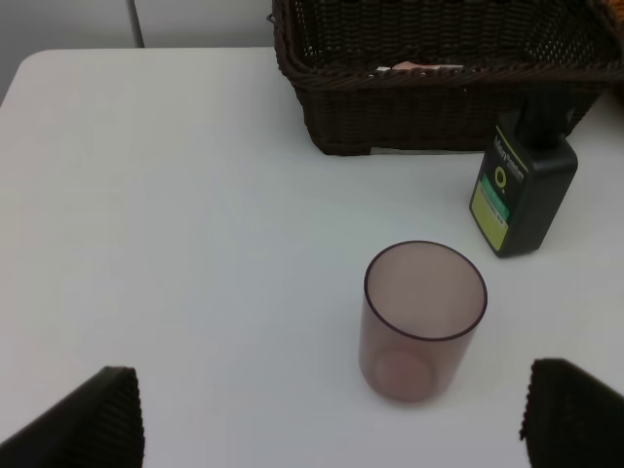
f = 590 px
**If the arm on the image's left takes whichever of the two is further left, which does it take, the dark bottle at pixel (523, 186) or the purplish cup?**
the purplish cup

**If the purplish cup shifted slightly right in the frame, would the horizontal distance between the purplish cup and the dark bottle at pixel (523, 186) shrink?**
yes

